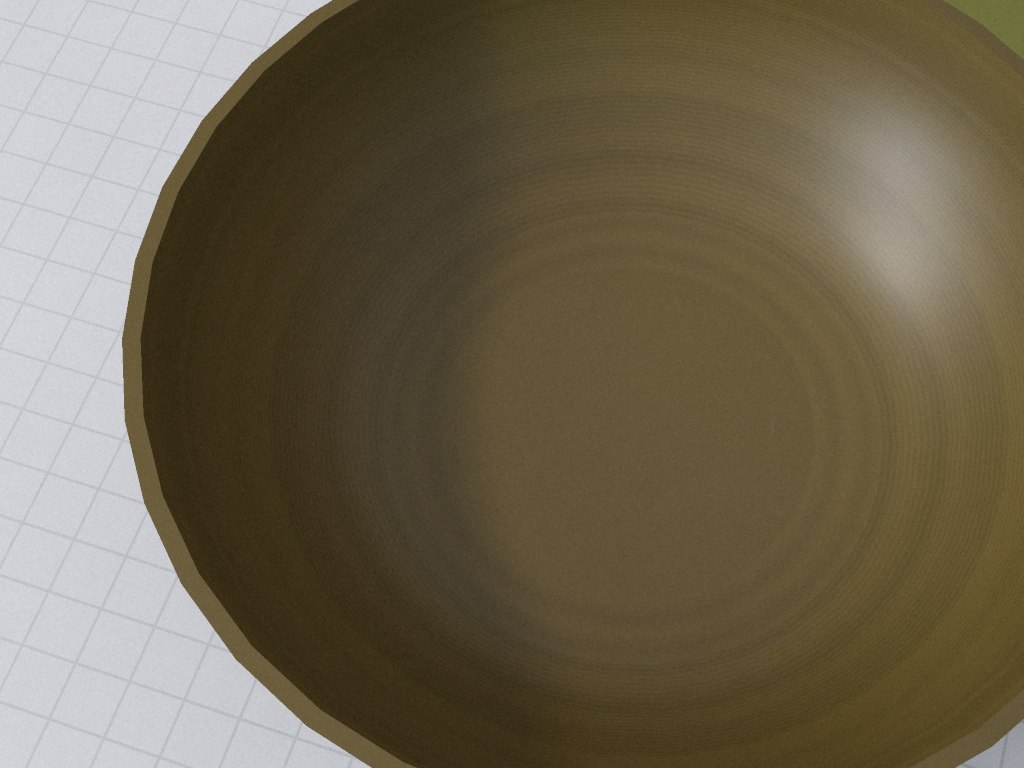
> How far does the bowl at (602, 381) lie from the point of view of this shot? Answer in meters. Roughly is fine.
I'd say 0.29 meters.
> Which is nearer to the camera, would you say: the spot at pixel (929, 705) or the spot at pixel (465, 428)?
The spot at pixel (929, 705), by the look of it.
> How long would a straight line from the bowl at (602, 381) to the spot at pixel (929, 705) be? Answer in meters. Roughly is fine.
Close to 0.09 meters.
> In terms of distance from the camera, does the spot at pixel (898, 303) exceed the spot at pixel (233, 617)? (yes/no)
yes
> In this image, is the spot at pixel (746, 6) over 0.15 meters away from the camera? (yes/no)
yes
